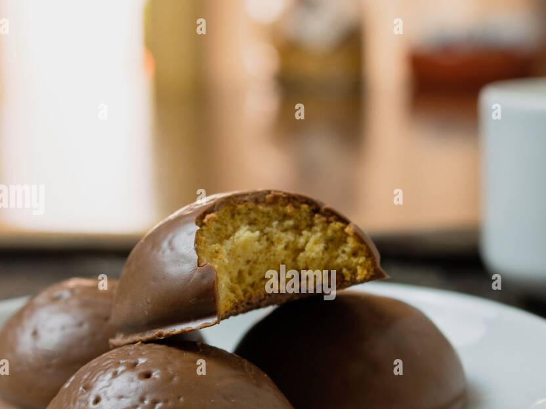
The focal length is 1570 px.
Range to the dome-shaped chocolate treat near (234, 261)? (in centimetres)

33.2

